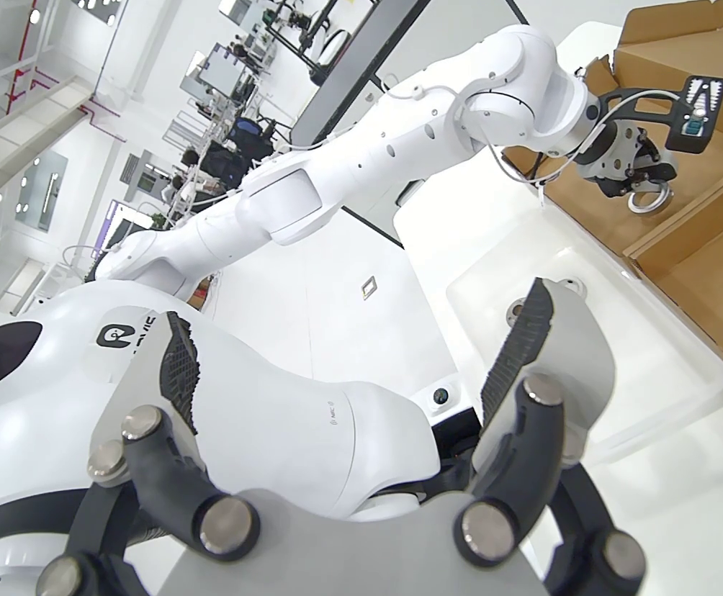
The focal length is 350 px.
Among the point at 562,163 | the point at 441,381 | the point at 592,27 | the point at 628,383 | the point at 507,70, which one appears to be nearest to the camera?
the point at 507,70

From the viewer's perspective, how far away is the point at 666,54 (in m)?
0.46

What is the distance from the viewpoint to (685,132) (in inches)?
11.61

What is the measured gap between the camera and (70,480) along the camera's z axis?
28.3 cm

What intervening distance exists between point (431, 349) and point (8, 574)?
1.46 metres

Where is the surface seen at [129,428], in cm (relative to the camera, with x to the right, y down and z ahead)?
(-5.3, 3.0, 7.7)

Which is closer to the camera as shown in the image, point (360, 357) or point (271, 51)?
point (360, 357)

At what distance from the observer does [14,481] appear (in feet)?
0.90

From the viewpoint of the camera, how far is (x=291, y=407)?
1.605 feet

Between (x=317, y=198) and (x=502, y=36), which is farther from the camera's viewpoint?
(x=317, y=198)

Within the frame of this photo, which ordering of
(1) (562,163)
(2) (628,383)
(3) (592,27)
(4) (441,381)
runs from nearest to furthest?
(2) (628,383) → (1) (562,163) → (3) (592,27) → (4) (441,381)

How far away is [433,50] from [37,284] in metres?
6.35

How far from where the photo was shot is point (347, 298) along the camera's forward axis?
241.0cm

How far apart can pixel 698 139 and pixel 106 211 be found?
6649mm

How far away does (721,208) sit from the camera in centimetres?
35.3

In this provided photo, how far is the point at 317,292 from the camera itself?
9.248 feet

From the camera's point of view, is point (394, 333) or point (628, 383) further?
point (394, 333)

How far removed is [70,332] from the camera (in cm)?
34.4

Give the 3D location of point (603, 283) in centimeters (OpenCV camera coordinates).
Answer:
(32.9, -1.9, 46.3)

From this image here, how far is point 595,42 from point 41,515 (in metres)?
1.07

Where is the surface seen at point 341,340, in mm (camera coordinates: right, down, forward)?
(-160, 277, 2268)

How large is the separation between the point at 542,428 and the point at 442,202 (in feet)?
2.64

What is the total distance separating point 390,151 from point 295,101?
437.3 cm
